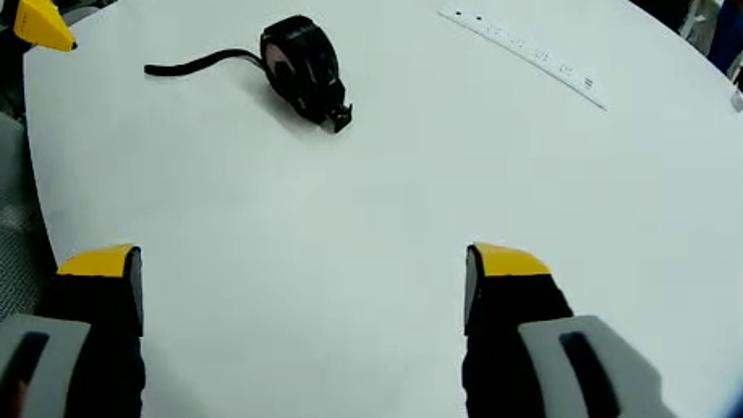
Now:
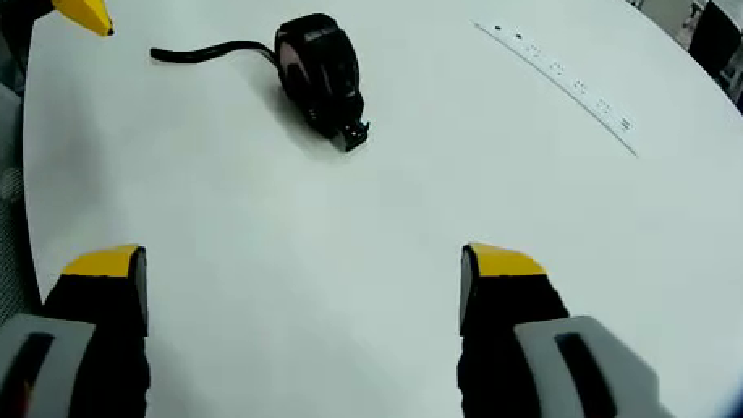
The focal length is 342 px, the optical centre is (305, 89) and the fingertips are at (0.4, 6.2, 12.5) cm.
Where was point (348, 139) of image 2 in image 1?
[335, 122]
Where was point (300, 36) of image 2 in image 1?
[283, 36]
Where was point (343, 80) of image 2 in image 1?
[325, 69]
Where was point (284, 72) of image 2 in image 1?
[271, 70]
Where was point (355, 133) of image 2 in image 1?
[340, 116]
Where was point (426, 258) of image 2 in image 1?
[418, 235]
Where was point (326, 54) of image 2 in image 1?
[307, 48]
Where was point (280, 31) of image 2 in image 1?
[265, 35]
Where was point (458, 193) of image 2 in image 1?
[440, 163]
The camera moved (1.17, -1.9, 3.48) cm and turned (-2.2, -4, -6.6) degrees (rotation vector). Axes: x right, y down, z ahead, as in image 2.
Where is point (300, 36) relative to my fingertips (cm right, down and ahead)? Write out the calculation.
Match in image 1: (283, 36)
Lens distortion: small
With the camera's turn undone = (283, 36) rotated by (2.2, 4, 6.6) degrees = (314, 22)
Shift in x = 314 - 300 = 14 px
Pixels from centre = 314 - 305 = 9 px
Depth = (focal length * move right - pixels from centre * move ahead) / shift = (342 * 1.17 - 9 * 3.48) / 14 = (400.14 - 31.32) / 14 = 368.82 / 14 = 26.3 cm
Right of the camera = (x - centre x) * depth / focal length = (300 - 305) * 26.3 / 342 = -0.4 cm
Down from the camera = (y - centre y) * depth / focal length = (36 - 89) * 26.3 / 342 = -4.1 cm
From the fingertips = (right, down, depth) - fingertips = (-0.4, -4.1, 26.3) - (0.4, 6.2, 12.5) = (-0.8, -10.3, 13.8) cm
If I closed now, would that point be between the fingertips? no
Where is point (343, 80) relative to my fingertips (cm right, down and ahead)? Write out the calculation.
Match in image 1: (325, 69)
Lens distortion: small
With the camera's turn undone = (325, 69) rotated by (2.2, 4, 6.6) degrees = (352, 59)
Shift in y = 59 - 80 = -21 px
Pixels from centre = 59 - 89 = -30 px
Depth = (focal length * move down - pixels from centre * move ahead) / shift = (342 * (-1.9) - (-30) * 3.48) / (-21) = (-649.8 - (-104.4)) / (-21) = -545.4 / (-21) = 26.0 cm
Right of the camera = (x - centre x) * depth / focal length = (343 - 305) * 26.0 / 342 = 2.9 cm
Down from the camera = (y - centre y) * depth / focal length = (80 - 89) * 26.0 / 342 = -0.7 cm
From the fingertips = (right, down, depth) - fingertips = (2.9, -0.7, 26.0) - (0.4, 6.2, 12.5) = (2.5, -6.9, 13.5) cm
If I closed now, would that point be between the fingertips? no
